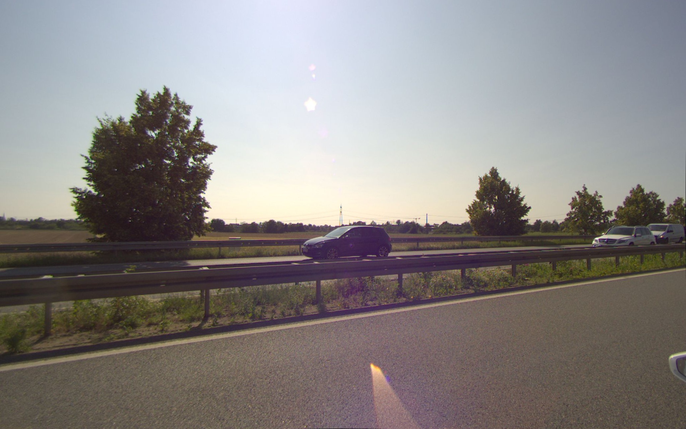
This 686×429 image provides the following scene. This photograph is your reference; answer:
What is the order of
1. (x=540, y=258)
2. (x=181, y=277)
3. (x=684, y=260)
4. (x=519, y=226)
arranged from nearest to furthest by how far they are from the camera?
(x=181, y=277)
(x=540, y=258)
(x=684, y=260)
(x=519, y=226)

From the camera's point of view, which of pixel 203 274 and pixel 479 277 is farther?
pixel 479 277

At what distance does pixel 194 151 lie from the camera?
699 inches

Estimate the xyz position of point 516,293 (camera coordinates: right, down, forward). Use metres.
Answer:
(3.46, 1.49, 7.11)

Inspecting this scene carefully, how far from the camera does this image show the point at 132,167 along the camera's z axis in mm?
15881

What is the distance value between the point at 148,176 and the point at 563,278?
16.9 meters

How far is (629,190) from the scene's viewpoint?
48230 mm

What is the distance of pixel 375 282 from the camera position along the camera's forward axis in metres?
8.12

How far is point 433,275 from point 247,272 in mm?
4945

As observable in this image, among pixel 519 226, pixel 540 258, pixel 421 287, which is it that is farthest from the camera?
pixel 519 226

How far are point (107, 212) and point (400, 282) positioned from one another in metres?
14.3

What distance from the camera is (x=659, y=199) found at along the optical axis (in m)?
46.1

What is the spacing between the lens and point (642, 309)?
19.7 ft

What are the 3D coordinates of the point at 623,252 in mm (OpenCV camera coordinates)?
(11427, 1418, 14457)

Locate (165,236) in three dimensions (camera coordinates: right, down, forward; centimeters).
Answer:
(-847, 89, 1657)

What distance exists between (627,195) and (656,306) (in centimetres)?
5353

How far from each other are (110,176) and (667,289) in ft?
60.6

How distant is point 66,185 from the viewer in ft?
52.8

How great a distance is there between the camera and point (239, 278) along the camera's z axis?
5599 mm

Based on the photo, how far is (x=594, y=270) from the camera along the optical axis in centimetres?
1071

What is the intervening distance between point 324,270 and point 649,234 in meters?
24.5

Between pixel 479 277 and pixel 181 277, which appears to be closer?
pixel 181 277

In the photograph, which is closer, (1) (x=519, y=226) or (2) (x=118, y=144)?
(2) (x=118, y=144)
